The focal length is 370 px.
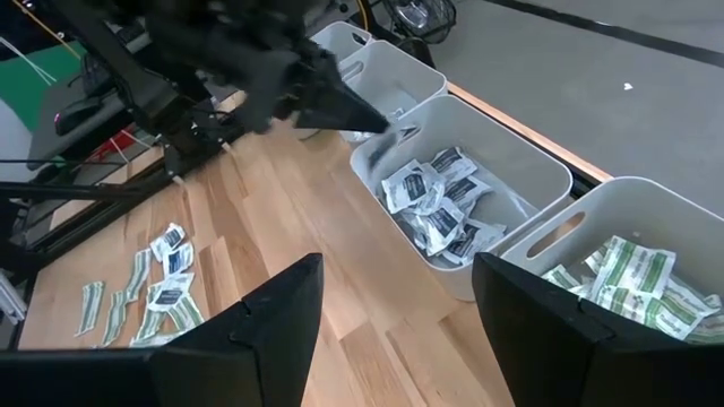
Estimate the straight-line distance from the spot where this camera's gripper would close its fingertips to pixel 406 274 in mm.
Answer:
281

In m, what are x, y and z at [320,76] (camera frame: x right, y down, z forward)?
(-0.037, -0.098, 0.284)

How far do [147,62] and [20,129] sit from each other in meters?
2.94

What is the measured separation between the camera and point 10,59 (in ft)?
8.62

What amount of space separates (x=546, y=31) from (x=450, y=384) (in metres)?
2.08

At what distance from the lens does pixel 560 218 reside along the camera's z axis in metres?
0.27

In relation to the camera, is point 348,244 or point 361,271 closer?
point 361,271

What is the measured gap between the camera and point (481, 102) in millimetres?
500

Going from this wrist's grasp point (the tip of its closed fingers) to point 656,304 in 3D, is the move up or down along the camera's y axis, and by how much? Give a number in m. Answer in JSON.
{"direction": "down", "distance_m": 0.050}

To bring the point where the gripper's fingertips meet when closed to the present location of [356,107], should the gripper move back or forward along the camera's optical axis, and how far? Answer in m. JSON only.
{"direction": "forward", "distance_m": 0.197}

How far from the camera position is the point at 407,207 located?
1.298 feet

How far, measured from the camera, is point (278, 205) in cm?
52.6

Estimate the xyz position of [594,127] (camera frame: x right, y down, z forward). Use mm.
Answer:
(877, -293, 1420)

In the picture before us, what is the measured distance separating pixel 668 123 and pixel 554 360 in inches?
65.05

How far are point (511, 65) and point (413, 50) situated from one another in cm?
144.1

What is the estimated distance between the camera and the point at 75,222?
687mm

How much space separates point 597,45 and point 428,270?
1.83 meters

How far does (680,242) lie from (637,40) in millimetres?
1822

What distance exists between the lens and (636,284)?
0.26 meters

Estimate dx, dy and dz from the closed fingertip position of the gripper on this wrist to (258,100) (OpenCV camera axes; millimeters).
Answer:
(-81, -83, 123)

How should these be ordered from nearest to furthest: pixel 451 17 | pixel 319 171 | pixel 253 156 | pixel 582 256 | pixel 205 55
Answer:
1. pixel 205 55
2. pixel 582 256
3. pixel 319 171
4. pixel 253 156
5. pixel 451 17

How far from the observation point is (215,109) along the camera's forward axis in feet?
2.52

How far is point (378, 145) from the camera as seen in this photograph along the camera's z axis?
41.7cm

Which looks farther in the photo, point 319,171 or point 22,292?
point 22,292

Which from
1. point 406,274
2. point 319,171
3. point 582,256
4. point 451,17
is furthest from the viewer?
point 451,17

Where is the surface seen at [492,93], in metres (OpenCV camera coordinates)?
(0.590, -0.522, 1.751)

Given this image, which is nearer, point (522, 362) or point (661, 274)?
point (522, 362)
